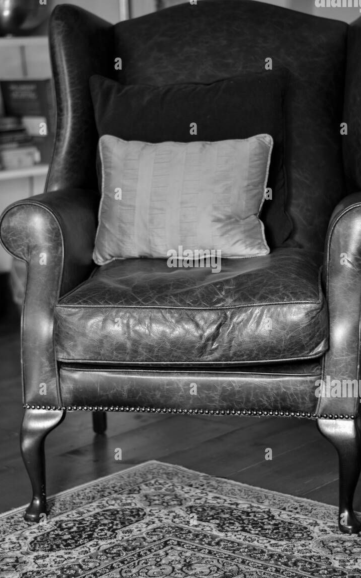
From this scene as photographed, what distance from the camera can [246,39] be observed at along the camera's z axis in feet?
8.13

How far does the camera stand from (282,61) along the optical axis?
2.43 metres

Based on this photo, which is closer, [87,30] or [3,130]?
[87,30]

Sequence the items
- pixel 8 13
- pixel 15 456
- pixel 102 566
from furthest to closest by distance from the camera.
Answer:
pixel 8 13 > pixel 15 456 > pixel 102 566

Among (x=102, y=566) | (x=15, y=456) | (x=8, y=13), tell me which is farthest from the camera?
(x=8, y=13)

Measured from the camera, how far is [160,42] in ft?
8.31

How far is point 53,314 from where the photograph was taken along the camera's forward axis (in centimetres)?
193

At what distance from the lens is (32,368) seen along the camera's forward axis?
194 centimetres

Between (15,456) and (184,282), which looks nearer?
(184,282)

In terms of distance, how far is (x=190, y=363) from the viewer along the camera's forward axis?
187 centimetres

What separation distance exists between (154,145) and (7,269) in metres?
1.97

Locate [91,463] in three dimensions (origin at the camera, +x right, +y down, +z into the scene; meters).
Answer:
(-0.23, 0.44, 2.32)

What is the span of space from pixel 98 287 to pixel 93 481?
53cm

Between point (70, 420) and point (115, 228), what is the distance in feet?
2.38

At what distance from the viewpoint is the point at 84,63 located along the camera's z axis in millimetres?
2412

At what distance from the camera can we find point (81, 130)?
240 cm

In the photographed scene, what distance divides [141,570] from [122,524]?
0.76 ft

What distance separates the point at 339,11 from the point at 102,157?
4.47ft

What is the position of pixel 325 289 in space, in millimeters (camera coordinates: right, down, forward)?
(306, 0, 1922)

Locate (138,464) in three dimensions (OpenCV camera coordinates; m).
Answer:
(-0.11, 0.44, 2.31)

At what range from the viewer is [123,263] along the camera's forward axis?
2172mm

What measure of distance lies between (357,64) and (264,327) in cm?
82

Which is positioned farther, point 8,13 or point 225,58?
point 8,13
